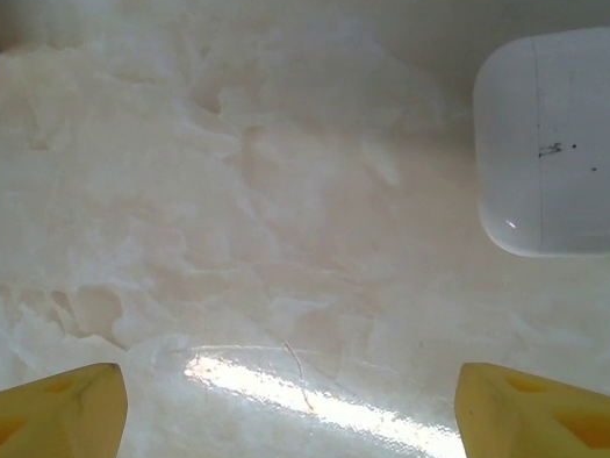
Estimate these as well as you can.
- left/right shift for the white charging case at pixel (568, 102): 7.0 cm to the right
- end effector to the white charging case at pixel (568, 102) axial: 4.5 cm
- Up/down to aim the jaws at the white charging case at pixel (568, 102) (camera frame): Up
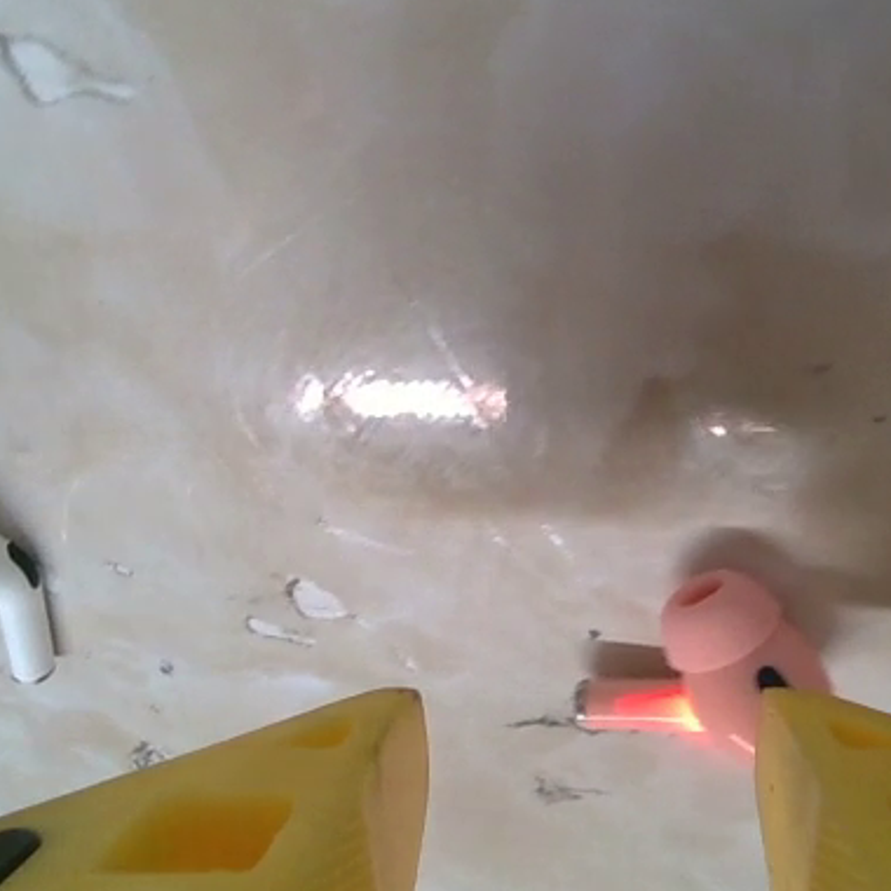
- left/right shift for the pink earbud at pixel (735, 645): 1.5 cm to the right
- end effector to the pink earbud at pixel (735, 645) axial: 0.7 cm
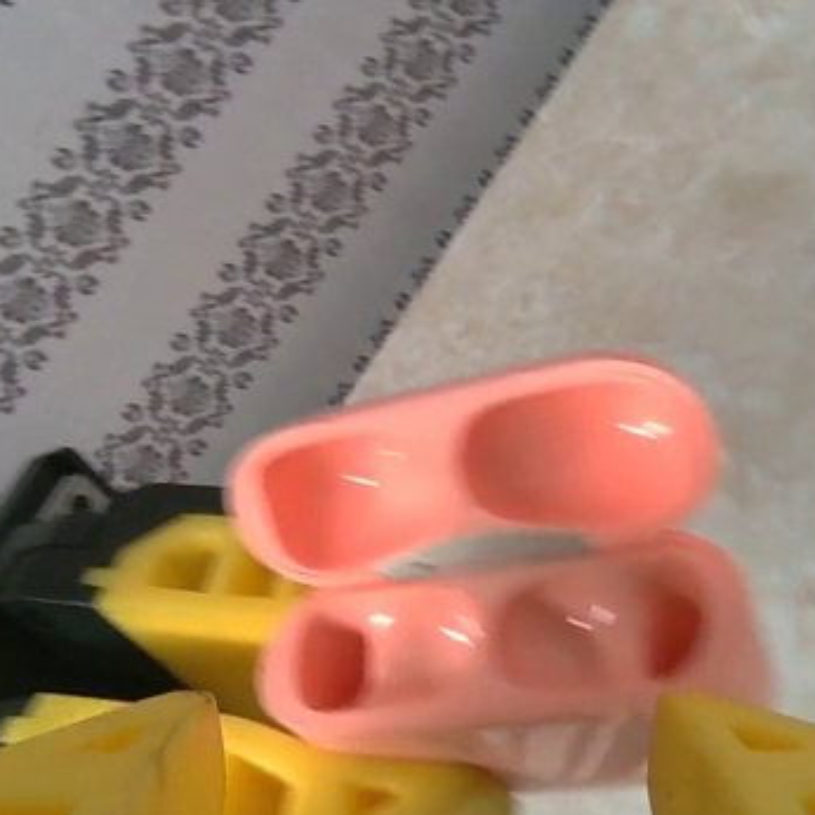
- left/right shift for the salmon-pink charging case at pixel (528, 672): 1.0 cm to the right
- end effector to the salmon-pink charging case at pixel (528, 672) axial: 0.9 cm
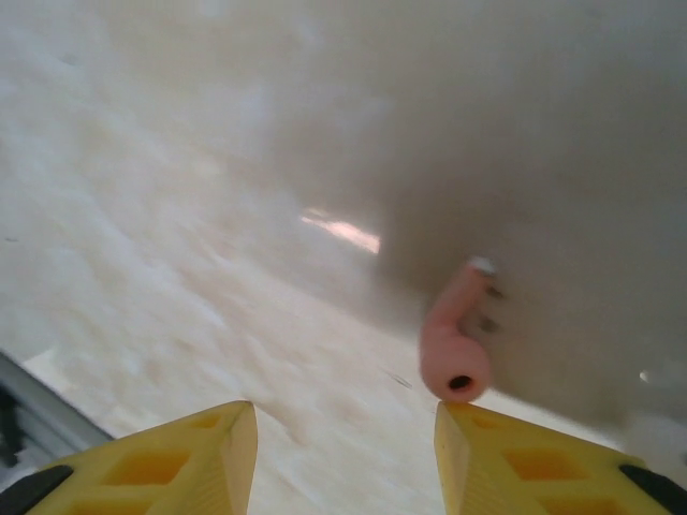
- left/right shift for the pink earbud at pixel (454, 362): 2.4 cm to the right
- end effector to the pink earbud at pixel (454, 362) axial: 0.5 cm
